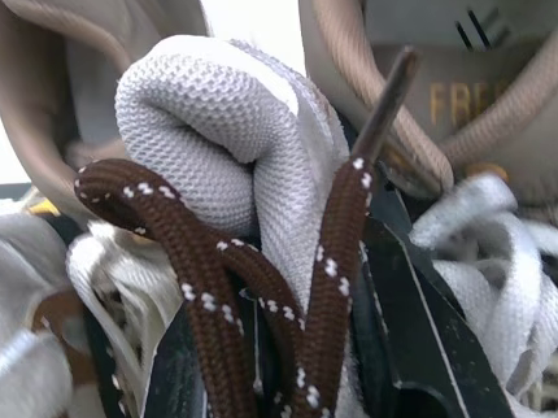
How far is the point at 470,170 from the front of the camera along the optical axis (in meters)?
0.094

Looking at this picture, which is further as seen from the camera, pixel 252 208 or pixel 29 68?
pixel 29 68

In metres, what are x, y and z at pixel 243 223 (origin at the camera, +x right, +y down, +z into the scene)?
(-0.006, 0.002, 0.077)

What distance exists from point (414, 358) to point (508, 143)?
5.0 centimetres

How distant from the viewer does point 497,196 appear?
0.300 ft

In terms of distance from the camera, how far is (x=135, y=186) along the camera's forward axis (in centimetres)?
6.7

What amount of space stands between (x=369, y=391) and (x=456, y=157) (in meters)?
0.049

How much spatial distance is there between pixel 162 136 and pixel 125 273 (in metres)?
0.086

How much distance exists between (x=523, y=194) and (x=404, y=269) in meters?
0.039

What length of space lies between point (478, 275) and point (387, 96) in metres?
0.035

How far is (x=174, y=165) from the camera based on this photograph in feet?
0.234

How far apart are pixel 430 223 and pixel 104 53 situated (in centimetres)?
10.7

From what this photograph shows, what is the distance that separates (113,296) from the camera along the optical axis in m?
0.151

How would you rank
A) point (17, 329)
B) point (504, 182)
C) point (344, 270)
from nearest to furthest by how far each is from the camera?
point (344, 270) → point (504, 182) → point (17, 329)

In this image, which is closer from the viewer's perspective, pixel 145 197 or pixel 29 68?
pixel 145 197

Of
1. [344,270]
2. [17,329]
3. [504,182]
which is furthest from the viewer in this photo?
[17,329]

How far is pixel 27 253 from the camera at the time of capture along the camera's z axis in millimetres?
154

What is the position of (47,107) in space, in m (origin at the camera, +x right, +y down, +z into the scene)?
(-0.080, -0.035, 0.169)

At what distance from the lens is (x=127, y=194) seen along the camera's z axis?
0.067m

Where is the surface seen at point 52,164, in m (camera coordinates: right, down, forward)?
(-0.076, -0.015, 0.165)

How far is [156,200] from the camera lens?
0.066m

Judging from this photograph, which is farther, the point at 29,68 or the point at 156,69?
the point at 29,68

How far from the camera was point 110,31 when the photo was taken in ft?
0.472
